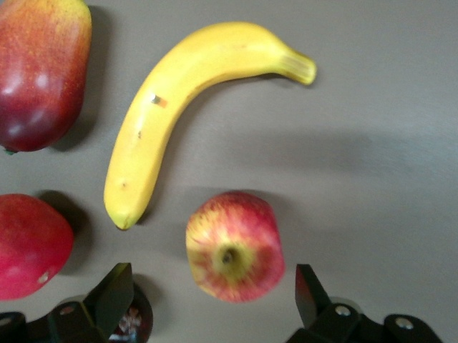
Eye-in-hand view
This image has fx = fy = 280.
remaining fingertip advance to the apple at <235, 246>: 0.7 cm
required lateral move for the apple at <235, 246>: Right
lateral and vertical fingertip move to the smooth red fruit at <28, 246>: Left: 13.1 cm and up: 0.9 cm
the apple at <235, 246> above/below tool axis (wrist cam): Up: 1.7 cm
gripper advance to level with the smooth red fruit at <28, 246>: 2.8 cm
